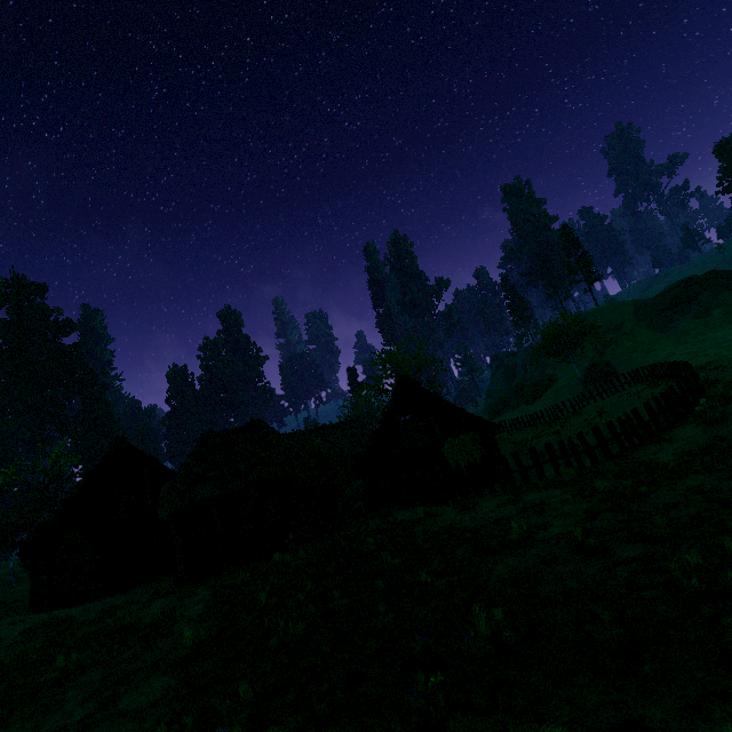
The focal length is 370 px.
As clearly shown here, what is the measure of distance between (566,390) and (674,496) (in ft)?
155

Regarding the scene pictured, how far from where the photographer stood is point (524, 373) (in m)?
72.3

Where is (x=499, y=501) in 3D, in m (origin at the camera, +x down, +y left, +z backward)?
(4.59, -4.51, -12.40)

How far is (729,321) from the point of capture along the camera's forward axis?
44531 millimetres

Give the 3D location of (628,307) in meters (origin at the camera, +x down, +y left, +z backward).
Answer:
(-9.31, -41.48, -57.84)

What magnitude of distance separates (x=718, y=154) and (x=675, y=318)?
42.1 metres

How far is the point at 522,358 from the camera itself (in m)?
73.9

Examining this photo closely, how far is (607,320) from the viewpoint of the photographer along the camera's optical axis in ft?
192

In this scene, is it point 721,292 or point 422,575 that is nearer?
point 422,575

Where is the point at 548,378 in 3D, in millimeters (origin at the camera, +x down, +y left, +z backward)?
(1997, -30342, -60875)

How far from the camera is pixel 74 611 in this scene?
47.6 ft

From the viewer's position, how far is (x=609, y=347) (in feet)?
184

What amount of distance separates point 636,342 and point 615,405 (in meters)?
36.1

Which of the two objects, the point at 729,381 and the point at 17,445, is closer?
the point at 729,381

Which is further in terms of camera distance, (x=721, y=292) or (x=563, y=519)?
(x=721, y=292)

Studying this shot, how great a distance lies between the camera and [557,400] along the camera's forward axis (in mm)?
48812

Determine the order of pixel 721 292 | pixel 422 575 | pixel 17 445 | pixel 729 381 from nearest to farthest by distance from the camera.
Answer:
1. pixel 422 575
2. pixel 729 381
3. pixel 721 292
4. pixel 17 445

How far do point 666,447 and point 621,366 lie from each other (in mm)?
44342

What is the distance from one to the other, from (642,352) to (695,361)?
517 inches

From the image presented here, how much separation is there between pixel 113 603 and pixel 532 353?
72687 millimetres

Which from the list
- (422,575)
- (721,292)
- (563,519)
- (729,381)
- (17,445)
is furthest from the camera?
(17,445)

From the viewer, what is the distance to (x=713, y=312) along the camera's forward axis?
47.1 meters

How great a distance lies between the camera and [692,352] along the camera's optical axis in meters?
40.7
